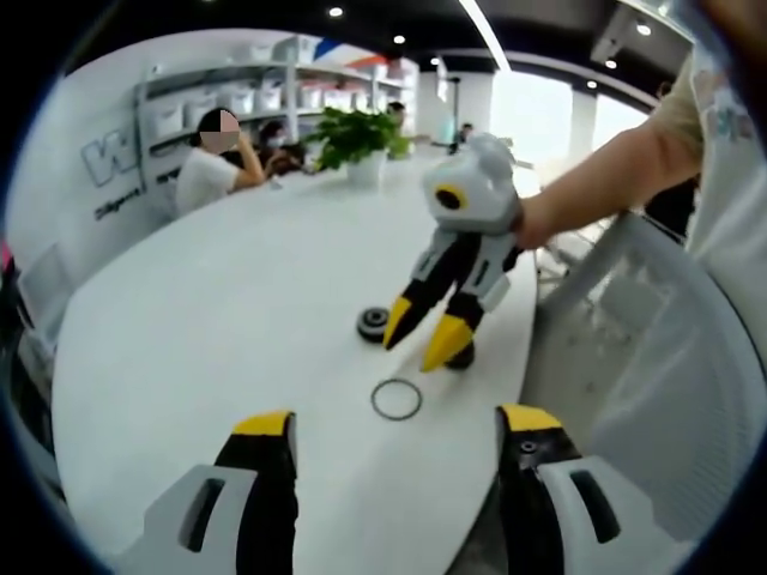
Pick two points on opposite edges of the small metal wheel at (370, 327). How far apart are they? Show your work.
Physical size ≈ 3.9 cm
Endpoints: (367, 340), (376, 306)
Apparent size = √((376 − 367)² + (340 − 306)²) = 35 px
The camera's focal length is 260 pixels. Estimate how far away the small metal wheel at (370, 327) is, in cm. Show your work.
Distance = focal length × physical size ÷ apparent size = 260 × 3.9 ÷ 35 = 29.0 cm
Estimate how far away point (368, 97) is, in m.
2.812
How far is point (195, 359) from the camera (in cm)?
23.8
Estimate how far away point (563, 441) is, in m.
0.066
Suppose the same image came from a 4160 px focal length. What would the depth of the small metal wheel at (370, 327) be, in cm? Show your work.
Distance = focal length × physical size ÷ apparent size = 4160 × 3.9 ÷ 35 = 463.5 cm
